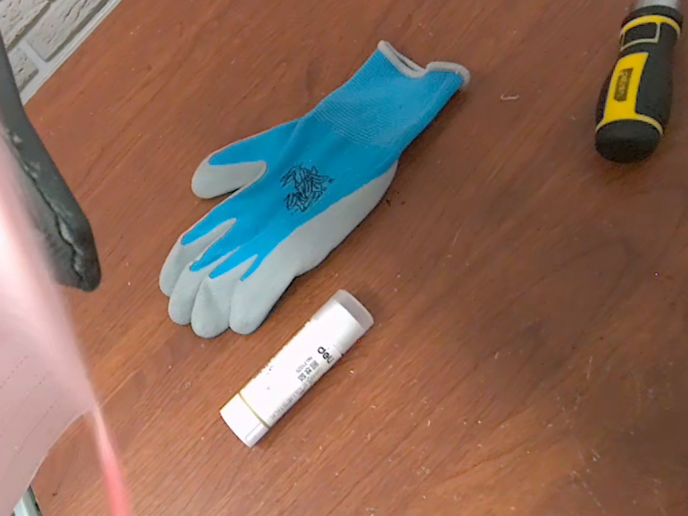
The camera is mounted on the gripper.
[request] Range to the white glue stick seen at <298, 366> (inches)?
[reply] Approx. 14 in
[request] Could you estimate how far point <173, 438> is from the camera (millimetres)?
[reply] Approx. 369 mm
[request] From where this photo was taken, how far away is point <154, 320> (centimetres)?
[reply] Approx. 41 cm
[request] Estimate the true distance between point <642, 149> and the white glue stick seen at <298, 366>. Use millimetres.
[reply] Approx. 196 mm
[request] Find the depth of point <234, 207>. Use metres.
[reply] Approx. 0.41 m
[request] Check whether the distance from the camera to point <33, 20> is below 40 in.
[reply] Yes
